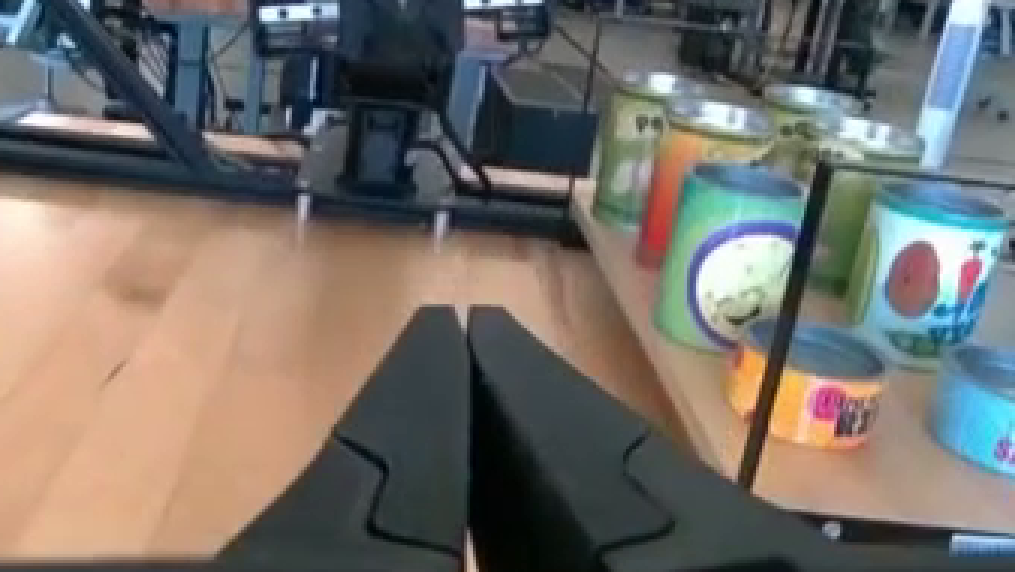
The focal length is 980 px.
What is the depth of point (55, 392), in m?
0.471
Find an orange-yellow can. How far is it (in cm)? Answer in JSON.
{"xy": [835, 365], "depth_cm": 41.4}
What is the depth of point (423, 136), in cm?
79.3
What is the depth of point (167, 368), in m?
0.506
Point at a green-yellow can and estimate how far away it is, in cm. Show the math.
Pixel: (655, 88)
Edge pixels: (599, 212), (666, 74)
Span in pixels = √((666 − 599)² + (212 − 74)²) = 153 px
True span ≈ 10.7 cm
Depth = focal length × true span ÷ span in pixels = 980 × 10.7 ÷ 153 = 68.5 cm
